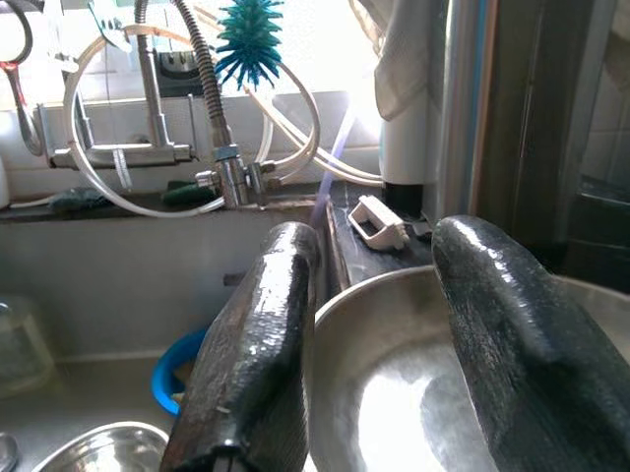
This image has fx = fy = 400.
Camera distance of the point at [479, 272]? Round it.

0.07 m

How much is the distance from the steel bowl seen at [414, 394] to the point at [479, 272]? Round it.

0.13 m

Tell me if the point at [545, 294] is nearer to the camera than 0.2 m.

yes

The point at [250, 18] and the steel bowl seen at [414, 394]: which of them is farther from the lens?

the point at [250, 18]

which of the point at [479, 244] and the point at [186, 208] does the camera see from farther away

the point at [186, 208]

